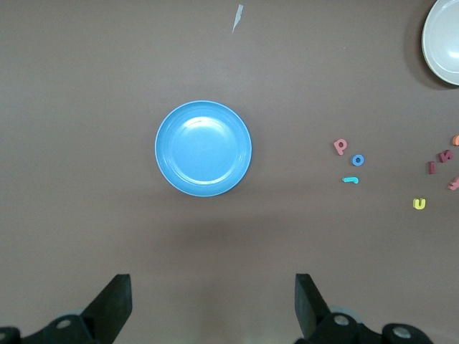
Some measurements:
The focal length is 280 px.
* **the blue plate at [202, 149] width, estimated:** 19.8 cm
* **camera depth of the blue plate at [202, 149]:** 58.9 cm
